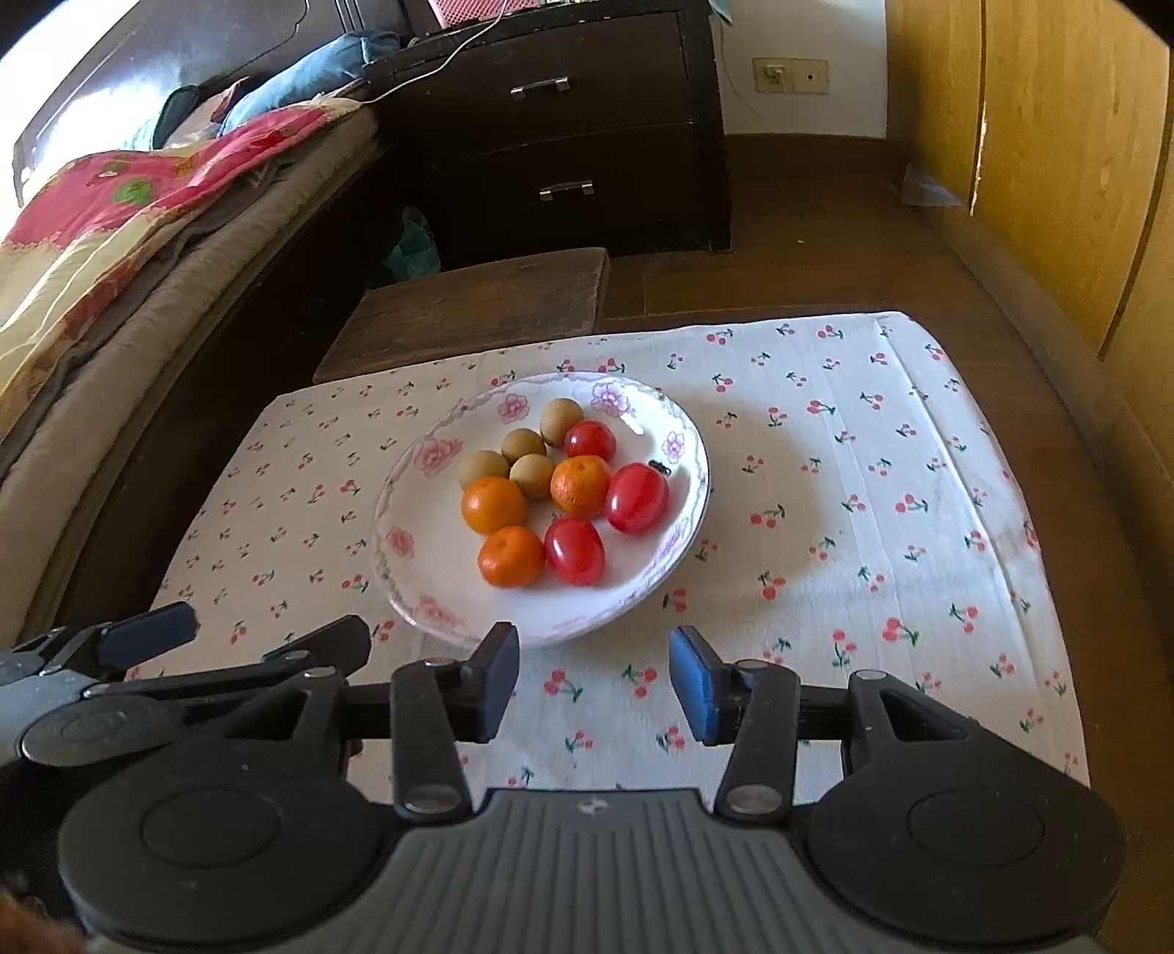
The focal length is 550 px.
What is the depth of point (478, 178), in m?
0.801
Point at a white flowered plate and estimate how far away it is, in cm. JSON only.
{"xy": [425, 551], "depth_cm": 29.5}
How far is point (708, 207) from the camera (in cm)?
83.5
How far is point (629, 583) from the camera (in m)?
0.256
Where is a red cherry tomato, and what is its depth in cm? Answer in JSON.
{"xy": [588, 435], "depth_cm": 30.1}
